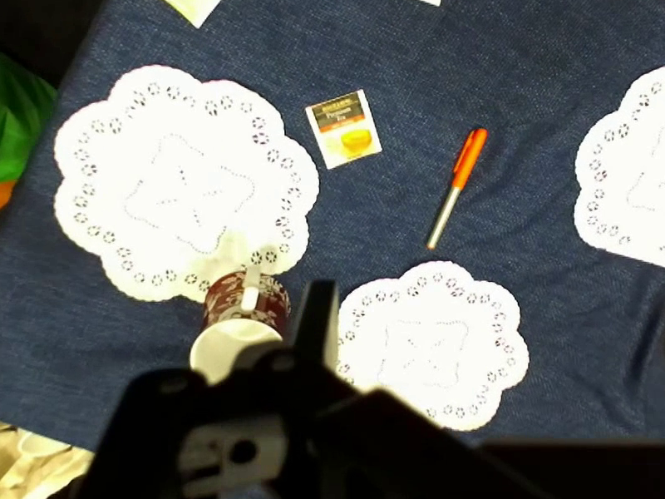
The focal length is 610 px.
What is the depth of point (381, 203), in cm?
62.8
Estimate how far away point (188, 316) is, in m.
0.651
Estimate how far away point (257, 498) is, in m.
0.790
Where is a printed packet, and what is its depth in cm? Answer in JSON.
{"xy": [344, 130], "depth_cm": 58.7}
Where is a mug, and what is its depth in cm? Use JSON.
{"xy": [238, 323], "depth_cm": 56.5}
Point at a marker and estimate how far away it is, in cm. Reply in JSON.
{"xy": [455, 190], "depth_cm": 63.0}
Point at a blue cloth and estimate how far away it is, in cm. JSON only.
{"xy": [332, 25], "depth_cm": 54.6}
